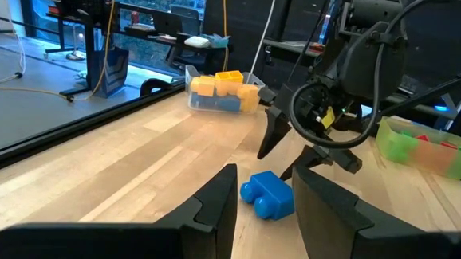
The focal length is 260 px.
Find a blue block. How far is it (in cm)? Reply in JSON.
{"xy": [267, 192], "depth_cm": 34.0}
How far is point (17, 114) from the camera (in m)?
2.07
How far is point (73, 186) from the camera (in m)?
0.33
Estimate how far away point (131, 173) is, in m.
0.38
